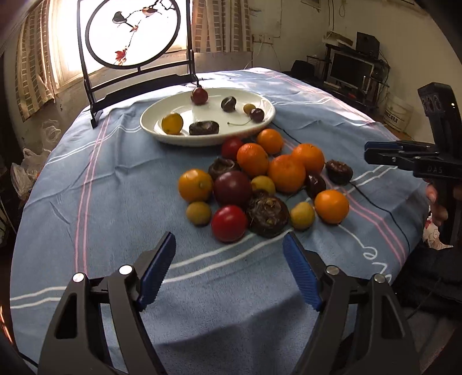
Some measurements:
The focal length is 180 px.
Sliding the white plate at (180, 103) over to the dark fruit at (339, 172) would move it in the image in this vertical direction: down.
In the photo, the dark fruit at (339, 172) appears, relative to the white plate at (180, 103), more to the right.
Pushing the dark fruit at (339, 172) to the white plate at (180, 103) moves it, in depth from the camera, farther
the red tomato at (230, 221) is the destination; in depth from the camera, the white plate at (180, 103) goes closer
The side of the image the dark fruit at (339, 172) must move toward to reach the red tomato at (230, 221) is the left.
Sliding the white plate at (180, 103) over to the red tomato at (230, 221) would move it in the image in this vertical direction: down.
